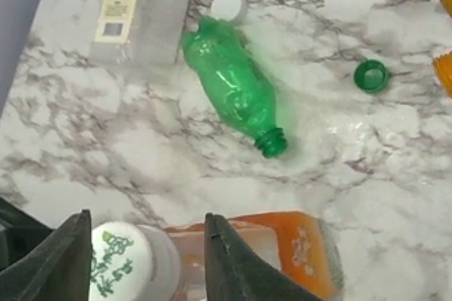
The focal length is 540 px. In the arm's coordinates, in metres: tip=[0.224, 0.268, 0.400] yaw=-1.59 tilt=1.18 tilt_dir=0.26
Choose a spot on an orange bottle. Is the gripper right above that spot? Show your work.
Orange bottle: pixel (146, 296)
Going straight down, the gripper lands at: (411, 260)
Offset right in the picture ≈ -0.015 m
Offset up in the picture ≈ -0.019 m
Picture right, in the arm's axes = (cos(yaw), sin(yaw)) = (cos(-1.59), sin(-1.59)) = (-0.019, -1.000)
Picture up, in the arm's axes = (-sin(yaw), cos(yaw)) = (1.000, -0.019)
Move = offset right × picture right + offset up × picture up = -0.015 × (-0.019, -1.000) + (-0.019) × (1.000, -0.019) = (-0.019, 0.015) m
New position = tip + move = (0.224, 0.268) + (-0.019, 0.015) = (0.205, 0.283) m
Length of the move = √((-0.019)² + 0.015²) = 0.024 m
Lined up (within 0.02 m)? 0.024 ≥ 0.02, so no
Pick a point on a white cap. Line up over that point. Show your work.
White cap: pixel (136, 259)
Going straight down, the gripper lands at: (411, 260)
Offset right in the picture ≈ -0.015 m
Offset up in the picture ≈ -0.008 m
Picture right, in the arm's axes = (cos(yaw), sin(yaw)) = (cos(-1.59), sin(-1.59)) = (-0.019, -1.000)
Picture up, in the arm's axes = (-sin(yaw), cos(yaw)) = (1.000, -0.019)
Move = offset right × picture right + offset up × picture up = -0.015 × (-0.019, -1.000) + (-0.008) × (1.000, -0.019) = (-0.008, 0.015) m
New position = tip + move = (0.224, 0.268) + (-0.008, 0.015) = (0.216, 0.283) m
Length of the move = √((-0.008)² + 0.015²) = 0.017 m
Already lined up (within 0.02 m)? 0.017 < 0.02, so yes
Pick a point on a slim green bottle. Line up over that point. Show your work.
Slim green bottle: pixel (240, 93)
Going straight down, the gripper lands at: (411, 260)
Offset right in the picture ≈ -0.130 m
Offset up in the picture ≈ 0.163 m
Picture right, in the arm's axes = (cos(yaw), sin(yaw)) = (cos(-1.59), sin(-1.59)) = (-0.019, -1.000)
Picture up, in the arm's axes = (-sin(yaw), cos(yaw)) = (1.000, -0.019)
Move = offset right × picture right + offset up × picture up = -0.130 × (-0.019, -1.000) + 0.163 × (1.000, -0.019) = (0.165, 0.127) m
New position = tip + move = (0.224, 0.268) + (0.165, 0.127) = (0.389, 0.395) m
Length of the move = √(0.165² + 0.127²) = 0.208 m
Already lined up (within 0.02 m)? 0.208 ≥ 0.02, so no
